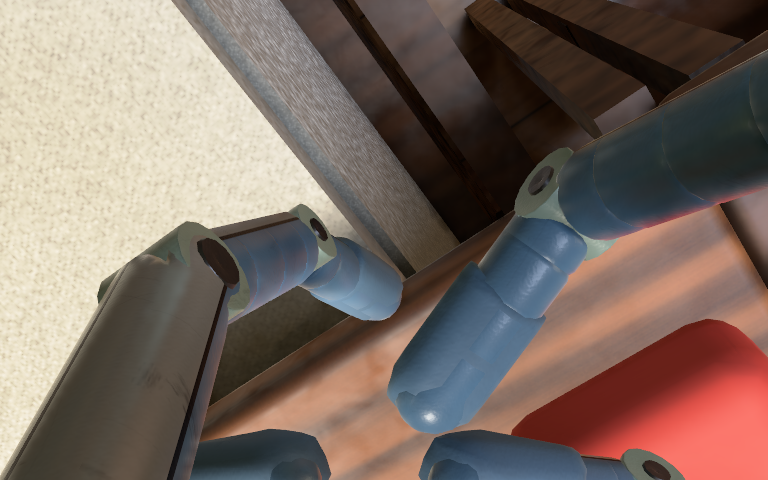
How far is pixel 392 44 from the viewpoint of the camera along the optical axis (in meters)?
0.76

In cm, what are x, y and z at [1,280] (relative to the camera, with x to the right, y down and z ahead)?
(-28.7, 3.0, 53.8)

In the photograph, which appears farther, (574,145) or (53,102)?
(574,145)

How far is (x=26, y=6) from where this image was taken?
0.46m

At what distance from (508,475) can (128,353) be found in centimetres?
7.0

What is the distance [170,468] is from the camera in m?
0.06

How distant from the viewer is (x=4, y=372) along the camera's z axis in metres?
0.57

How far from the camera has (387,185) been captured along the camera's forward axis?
67.8 cm

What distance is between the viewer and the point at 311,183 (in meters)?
0.51

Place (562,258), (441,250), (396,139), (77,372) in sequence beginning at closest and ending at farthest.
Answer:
(77,372), (562,258), (441,250), (396,139)

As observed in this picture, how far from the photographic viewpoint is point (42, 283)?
21.22 inches

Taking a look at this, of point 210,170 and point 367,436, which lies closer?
point 367,436

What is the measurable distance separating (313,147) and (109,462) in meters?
0.48

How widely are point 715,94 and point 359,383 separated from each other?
0.38 metres

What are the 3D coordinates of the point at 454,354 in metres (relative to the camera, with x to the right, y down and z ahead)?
(0.010, 0.017, 0.106)

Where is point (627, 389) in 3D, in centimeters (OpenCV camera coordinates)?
(6.4, 3.9, 18.8)

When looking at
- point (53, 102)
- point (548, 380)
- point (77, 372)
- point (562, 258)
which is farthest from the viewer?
point (53, 102)

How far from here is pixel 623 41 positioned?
0.56 metres

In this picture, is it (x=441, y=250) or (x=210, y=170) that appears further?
(x=441, y=250)

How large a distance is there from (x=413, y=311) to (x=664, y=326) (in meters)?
0.15

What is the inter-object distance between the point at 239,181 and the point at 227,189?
1.1 centimetres

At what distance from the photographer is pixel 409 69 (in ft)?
2.51

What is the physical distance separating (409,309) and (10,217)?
0.31m
